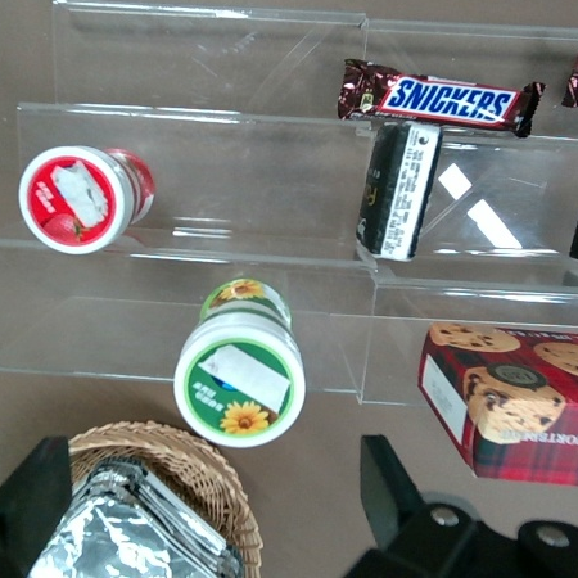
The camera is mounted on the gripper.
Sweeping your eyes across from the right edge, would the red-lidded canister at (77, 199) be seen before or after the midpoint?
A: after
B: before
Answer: A: after
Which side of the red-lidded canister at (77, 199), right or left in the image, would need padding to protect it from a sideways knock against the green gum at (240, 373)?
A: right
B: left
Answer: A: right
